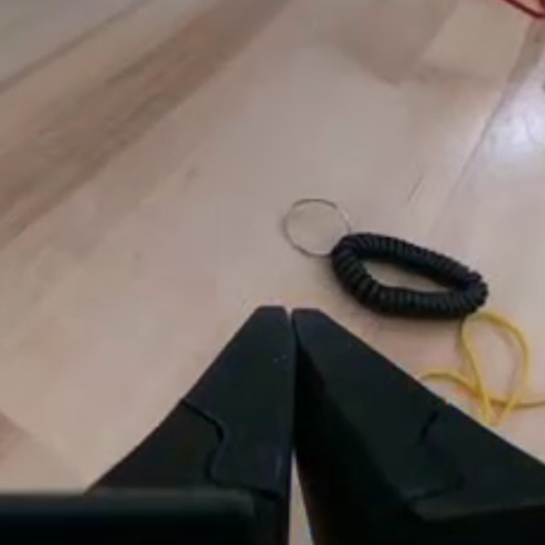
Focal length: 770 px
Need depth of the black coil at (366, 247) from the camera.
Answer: roughly 28cm
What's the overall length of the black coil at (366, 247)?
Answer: roughly 6cm
